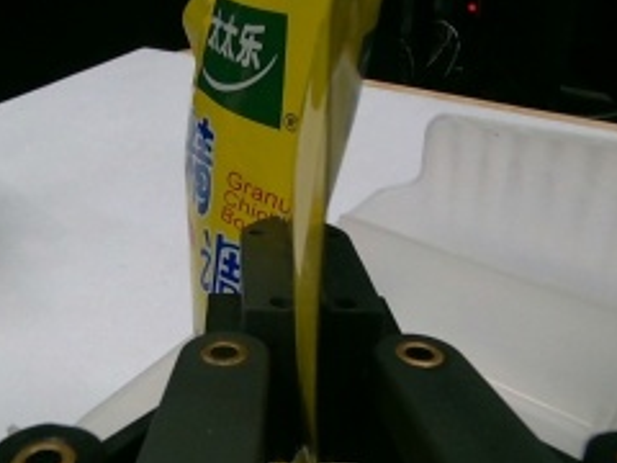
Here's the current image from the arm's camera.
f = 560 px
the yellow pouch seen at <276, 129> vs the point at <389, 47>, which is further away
point at <389, 47>
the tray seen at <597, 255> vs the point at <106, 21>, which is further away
point at <106, 21>
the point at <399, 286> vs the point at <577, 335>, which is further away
point at <399, 286>
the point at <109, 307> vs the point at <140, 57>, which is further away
point at <140, 57>
